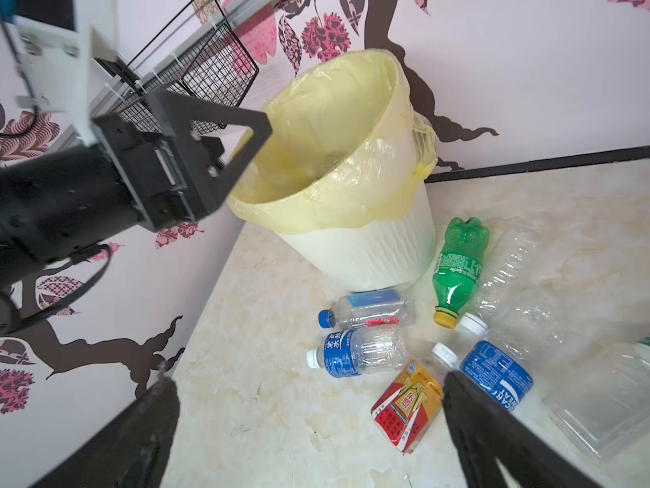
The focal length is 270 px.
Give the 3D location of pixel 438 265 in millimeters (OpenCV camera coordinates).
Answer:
(173, 29, 433)

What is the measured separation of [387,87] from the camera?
374 mm

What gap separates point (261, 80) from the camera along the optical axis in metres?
0.552

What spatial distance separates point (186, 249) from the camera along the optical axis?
30.20 inches

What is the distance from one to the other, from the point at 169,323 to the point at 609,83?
3.240ft

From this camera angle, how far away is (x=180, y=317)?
76.2cm

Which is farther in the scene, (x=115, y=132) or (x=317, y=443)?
(x=317, y=443)

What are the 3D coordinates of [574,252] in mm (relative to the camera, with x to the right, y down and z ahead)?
(347, 10, 404)

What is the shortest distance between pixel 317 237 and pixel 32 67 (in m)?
0.267

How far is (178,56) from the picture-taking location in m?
0.511

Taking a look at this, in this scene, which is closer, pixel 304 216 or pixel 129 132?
pixel 129 132

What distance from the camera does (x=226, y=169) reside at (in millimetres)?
169

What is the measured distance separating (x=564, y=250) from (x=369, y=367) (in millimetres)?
320

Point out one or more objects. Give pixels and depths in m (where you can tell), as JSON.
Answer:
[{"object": "table", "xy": [269, 422], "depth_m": 0.496}, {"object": "green bottle", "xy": [458, 261], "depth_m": 0.415}, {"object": "clear bottles", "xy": [343, 353]}, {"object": "amber-red bottle", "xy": [406, 406], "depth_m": 0.360}, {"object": "bin", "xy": [374, 253], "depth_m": 0.388}]

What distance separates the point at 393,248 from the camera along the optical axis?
1.301ft

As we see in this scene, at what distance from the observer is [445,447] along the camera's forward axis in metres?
0.369

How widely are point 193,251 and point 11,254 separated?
2.267 feet

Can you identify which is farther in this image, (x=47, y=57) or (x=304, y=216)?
(x=304, y=216)
